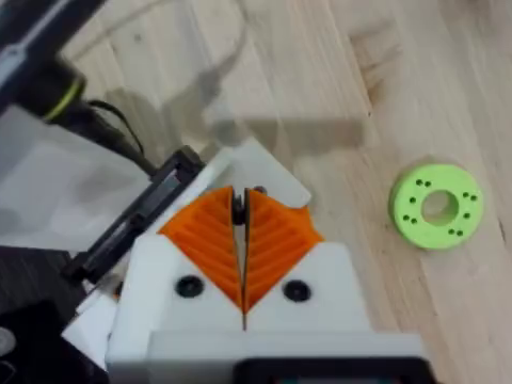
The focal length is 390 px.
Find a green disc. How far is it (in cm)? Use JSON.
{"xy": [437, 230], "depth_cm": 39.7}
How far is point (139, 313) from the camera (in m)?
0.123
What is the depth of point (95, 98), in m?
0.407
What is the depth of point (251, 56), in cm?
39.7
